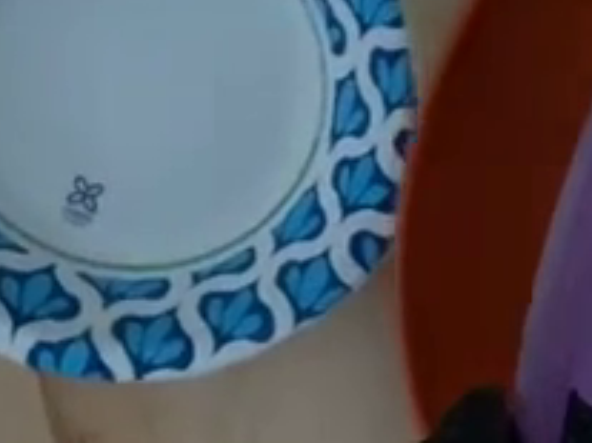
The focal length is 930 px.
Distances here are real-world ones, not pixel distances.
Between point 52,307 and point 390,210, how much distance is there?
11.3 centimetres

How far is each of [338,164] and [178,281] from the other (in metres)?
0.069

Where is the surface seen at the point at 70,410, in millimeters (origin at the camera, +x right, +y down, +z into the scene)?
(-80, 69, 350)

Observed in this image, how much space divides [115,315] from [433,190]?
0.168 meters

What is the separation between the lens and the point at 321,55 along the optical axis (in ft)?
1.094

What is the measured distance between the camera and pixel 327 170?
32.7 cm

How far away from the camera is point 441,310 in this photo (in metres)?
0.176

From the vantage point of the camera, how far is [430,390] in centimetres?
17.3

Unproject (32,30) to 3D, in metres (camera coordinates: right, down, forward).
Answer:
(-0.086, -0.064, 0.333)

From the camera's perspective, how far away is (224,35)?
1.102ft

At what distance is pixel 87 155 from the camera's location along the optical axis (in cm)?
33.9

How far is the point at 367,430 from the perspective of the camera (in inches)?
14.00

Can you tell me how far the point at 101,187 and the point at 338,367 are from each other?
0.107 m

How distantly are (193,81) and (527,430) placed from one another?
0.262 m

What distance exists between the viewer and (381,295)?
1.149 ft

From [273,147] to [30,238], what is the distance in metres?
0.089

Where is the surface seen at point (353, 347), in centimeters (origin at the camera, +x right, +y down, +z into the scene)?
(2.3, 4.8, 35.2)

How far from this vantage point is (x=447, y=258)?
0.585 feet

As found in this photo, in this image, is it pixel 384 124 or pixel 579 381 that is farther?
pixel 384 124
